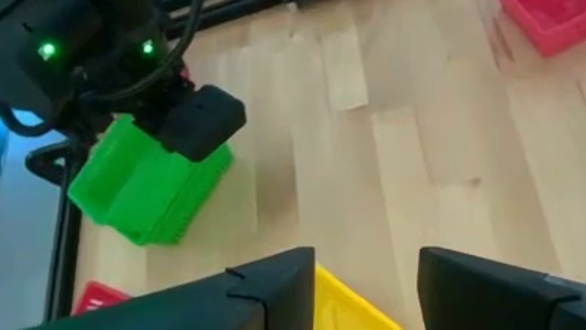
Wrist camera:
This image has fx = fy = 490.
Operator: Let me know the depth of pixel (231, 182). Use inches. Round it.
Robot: 23
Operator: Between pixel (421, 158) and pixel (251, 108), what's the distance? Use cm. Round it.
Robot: 23
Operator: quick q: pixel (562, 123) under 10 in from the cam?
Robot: no
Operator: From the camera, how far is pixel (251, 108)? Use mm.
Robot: 617
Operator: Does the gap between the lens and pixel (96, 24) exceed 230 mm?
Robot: yes
